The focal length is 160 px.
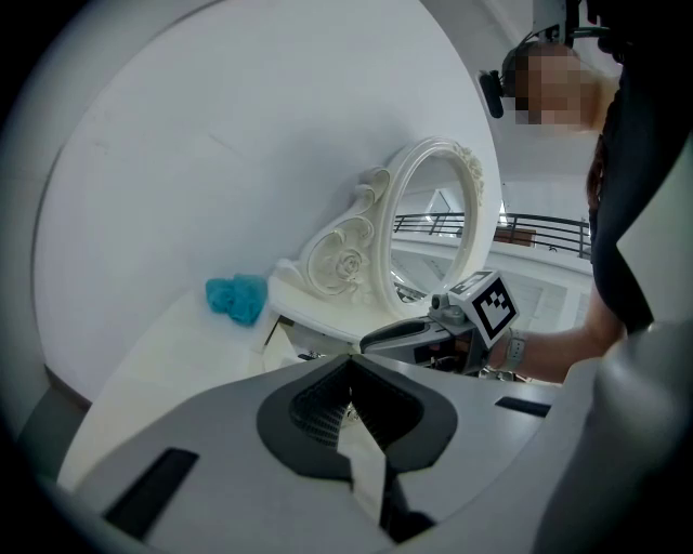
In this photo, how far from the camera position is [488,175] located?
1.847 ft

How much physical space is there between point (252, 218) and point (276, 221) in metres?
0.05

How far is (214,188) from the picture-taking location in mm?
229

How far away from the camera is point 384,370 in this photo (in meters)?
0.08

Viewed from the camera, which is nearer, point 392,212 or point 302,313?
point 302,313

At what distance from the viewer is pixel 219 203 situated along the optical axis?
0.24 metres

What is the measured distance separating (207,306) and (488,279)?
0.41 meters

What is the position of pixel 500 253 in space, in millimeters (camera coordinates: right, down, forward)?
(2789, -404, 2351)

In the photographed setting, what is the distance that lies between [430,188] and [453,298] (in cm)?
46.8

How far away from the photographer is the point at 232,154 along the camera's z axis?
0.741 ft

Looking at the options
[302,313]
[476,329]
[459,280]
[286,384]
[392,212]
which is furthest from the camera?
[459,280]

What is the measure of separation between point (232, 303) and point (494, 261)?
146.82 inches

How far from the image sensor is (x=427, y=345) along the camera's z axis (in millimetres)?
165

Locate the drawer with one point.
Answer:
[287,345]

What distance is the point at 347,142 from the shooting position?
0.32 m

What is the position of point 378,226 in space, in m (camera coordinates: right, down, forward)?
(0.068, -0.111, 0.359)

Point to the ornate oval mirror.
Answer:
(433, 218)

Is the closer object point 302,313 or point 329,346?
point 302,313

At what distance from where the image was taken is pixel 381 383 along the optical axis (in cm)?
7.0
